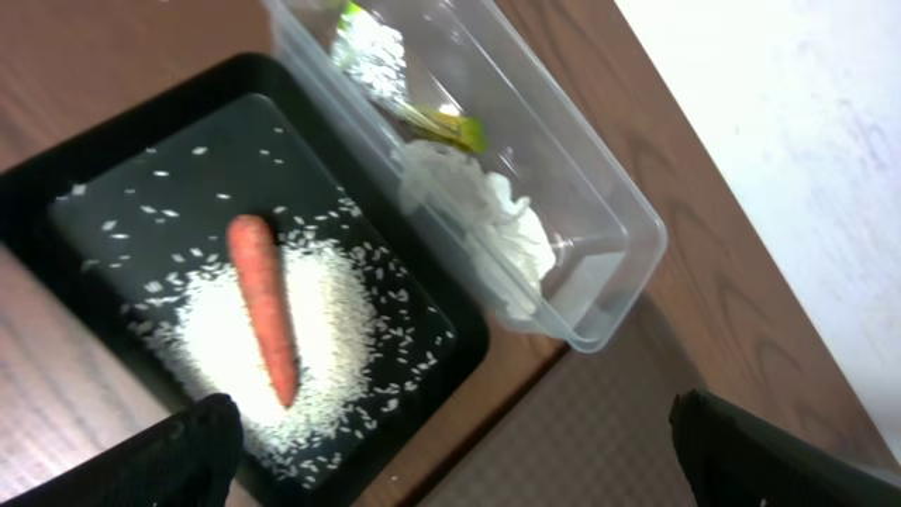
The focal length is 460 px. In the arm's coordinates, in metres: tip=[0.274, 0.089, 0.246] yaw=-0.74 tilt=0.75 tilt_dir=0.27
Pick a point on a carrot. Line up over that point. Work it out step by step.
Carrot: at (251, 245)
Spot straight below the gripper: (292, 355)
Error right in the image ≈ -0.032 m
Error up in the image ≈ 0.071 m
Image right, in the arm's axes = (cos(yaw), sin(yaw)) = (cos(-0.74), sin(-0.74)) = (0.738, -0.674)
Image up, in the arm's axes = (-sin(yaw), cos(yaw)) = (0.674, 0.738)
Move = error right × image right + error up × image up = -0.032 × (0.738, -0.674) + 0.071 × (0.674, 0.738) = (0.024, 0.074) m
Target = tip + move = (0.274, 0.089) + (0.024, 0.074) = (0.298, 0.163) m
Length of the move = √(0.024² + 0.074²) = 0.078 m
Already lined up (within 0.02 m)? 0.078 ≥ 0.02, so no
